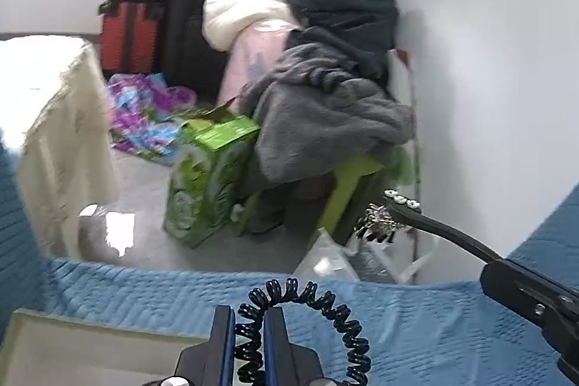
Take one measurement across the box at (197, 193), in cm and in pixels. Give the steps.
True span ≈ 37.7 cm
Endpoints: (181, 240), (226, 110)
Span in pixels = sqrt((226 - 181)^2 + (240 - 110)^2) = 138 px
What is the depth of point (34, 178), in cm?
45.2
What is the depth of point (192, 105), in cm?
144.9
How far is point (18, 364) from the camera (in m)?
0.268
